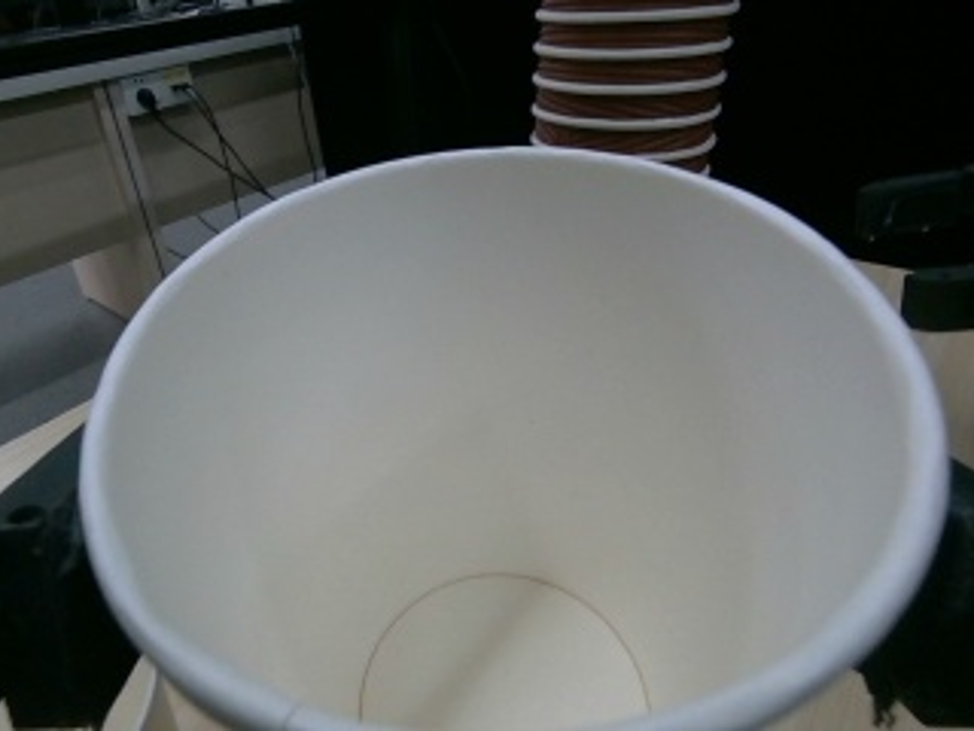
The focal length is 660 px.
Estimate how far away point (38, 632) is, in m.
0.067
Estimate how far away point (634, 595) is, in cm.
13.1
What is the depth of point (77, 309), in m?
2.023
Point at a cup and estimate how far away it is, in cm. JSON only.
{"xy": [506, 427], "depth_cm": 13.9}
